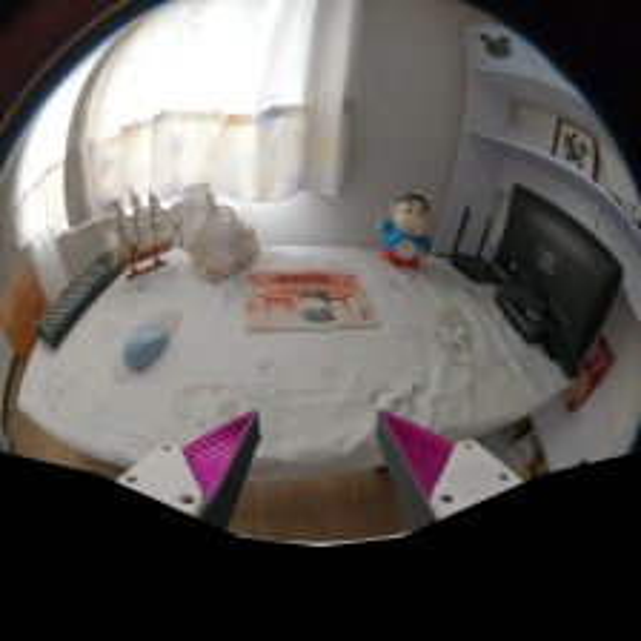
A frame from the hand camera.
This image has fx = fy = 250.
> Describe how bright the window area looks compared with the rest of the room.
Much brighter, nearly washed out
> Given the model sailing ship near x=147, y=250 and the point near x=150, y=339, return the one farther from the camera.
The model sailing ship is farther.
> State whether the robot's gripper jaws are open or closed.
Open
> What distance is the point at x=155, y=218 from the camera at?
Its depth is about 478mm.
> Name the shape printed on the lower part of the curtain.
Stars
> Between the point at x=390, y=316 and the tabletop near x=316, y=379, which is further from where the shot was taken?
The point at x=390, y=316 is deeper.
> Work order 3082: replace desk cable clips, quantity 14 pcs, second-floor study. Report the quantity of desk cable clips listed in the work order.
The work order lists 14 pcs of desk cable clips.
